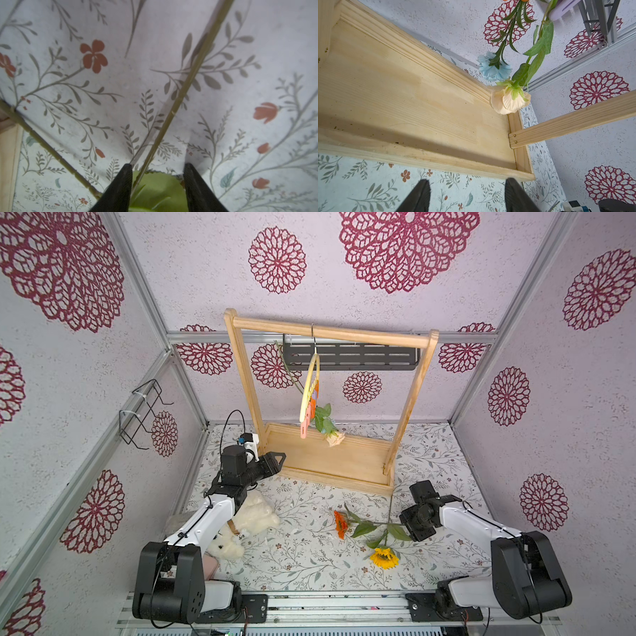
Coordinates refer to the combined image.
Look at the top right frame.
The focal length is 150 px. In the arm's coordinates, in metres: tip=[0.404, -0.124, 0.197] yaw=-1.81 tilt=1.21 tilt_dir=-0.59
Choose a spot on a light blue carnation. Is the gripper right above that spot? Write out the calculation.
Light blue carnation: pixel (495, 69)
Where the gripper would land: (384, 200)
Gap right in the picture ≈ 0.088 m
Gap up in the picture ≈ 0.190 m
Picture right, in the arm's axes = (cos(yaw), sin(yaw)) = (cos(-1.81), sin(-1.81)) = (-0.237, -0.972)
Picture up, in the arm's axes = (-sin(yaw), cos(yaw)) = (0.972, -0.237)
Move = gap right × picture right + gap up × picture up = 0.088 × (-0.237, -0.972) + 0.190 × (0.972, -0.237) = (0.164, -0.131) m
Goal = tip + move = (0.404, -0.124) + (0.164, -0.131) = (0.568, -0.255) m
Distance to move = √(0.164² + (-0.131)²) = 0.210 m
Lined up (within 0.02 m)? 0.210 ≥ 0.02, so no
